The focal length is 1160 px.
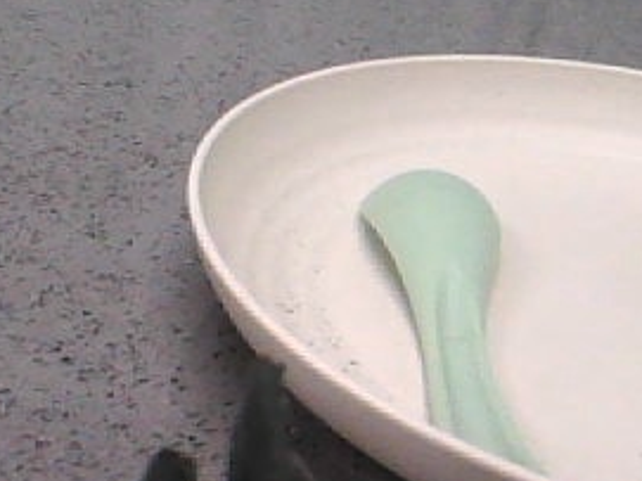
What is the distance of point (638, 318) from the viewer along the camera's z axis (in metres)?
0.296

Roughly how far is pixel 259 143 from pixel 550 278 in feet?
0.276

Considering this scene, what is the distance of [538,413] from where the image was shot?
0.255 metres

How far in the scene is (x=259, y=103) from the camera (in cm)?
31.2

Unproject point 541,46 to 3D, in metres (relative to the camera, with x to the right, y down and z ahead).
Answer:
(0.092, -0.081, 0.500)

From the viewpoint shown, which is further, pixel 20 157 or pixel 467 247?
pixel 20 157

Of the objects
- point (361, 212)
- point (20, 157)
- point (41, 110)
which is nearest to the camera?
point (361, 212)

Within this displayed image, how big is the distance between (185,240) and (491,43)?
0.233m

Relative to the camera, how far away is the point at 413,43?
18.99 inches

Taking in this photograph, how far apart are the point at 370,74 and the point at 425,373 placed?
118 mm

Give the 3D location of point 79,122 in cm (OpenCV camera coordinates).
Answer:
(-7.7, -3.8, 36.4)

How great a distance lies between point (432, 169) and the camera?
348 millimetres

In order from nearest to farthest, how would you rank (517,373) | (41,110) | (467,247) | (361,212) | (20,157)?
(517,373), (467,247), (361,212), (20,157), (41,110)

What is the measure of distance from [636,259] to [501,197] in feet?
0.138

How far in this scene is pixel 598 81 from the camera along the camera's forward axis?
1.217 feet

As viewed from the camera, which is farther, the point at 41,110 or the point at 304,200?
the point at 41,110

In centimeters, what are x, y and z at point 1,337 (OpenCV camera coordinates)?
(-7.1, 2.1, 25.2)

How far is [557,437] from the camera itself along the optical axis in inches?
9.78

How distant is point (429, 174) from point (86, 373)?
0.118m

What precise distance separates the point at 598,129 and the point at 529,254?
0.233 feet

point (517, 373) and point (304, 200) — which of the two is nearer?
point (517, 373)

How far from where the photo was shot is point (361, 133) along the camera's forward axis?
344mm

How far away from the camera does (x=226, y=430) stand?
0.235 m
